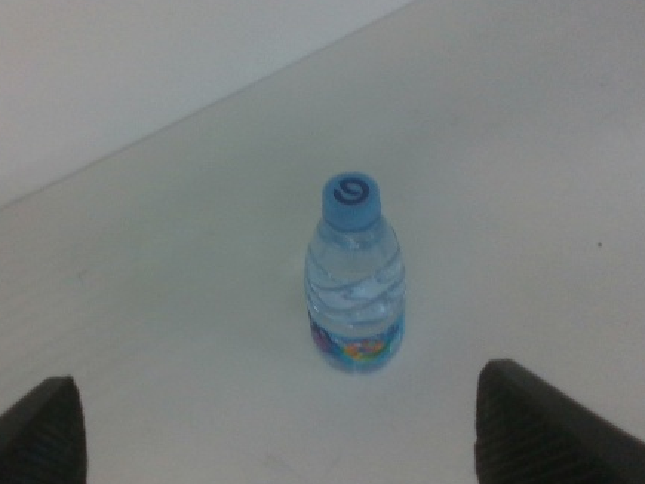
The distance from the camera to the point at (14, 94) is 549 mm.
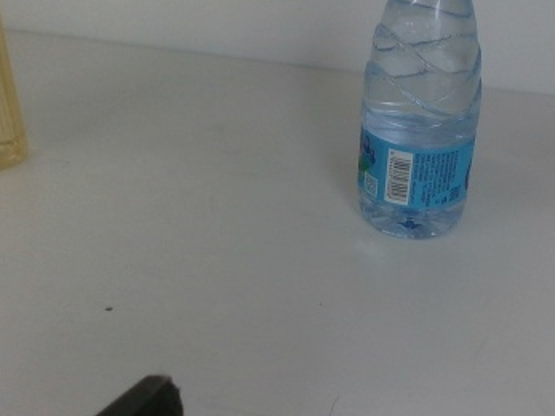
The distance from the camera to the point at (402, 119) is 382 mm.
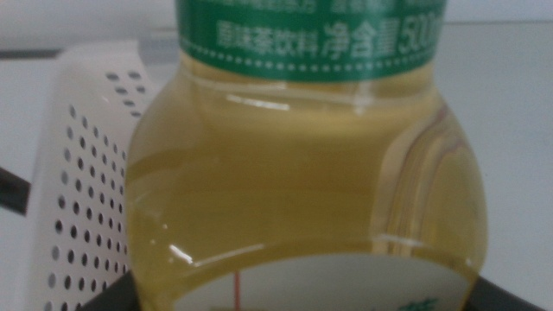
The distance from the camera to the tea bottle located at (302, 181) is 263 mm.
